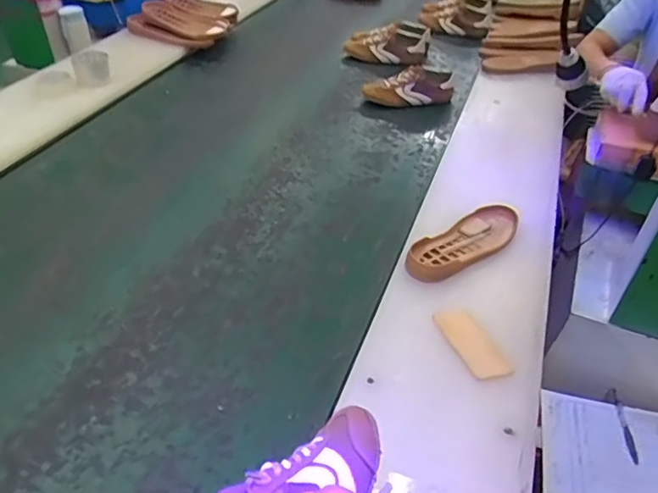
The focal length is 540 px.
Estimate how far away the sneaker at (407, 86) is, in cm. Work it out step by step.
Edges: (361, 90), (453, 83)
Actual size across the view ≈ 25.2 cm
Size in the image = √((453 - 361)² + (90 - 83)²) = 92 px
Depth = focal length × actual size / size in the image = 540 × 25.2 / 92 = 147.9 cm
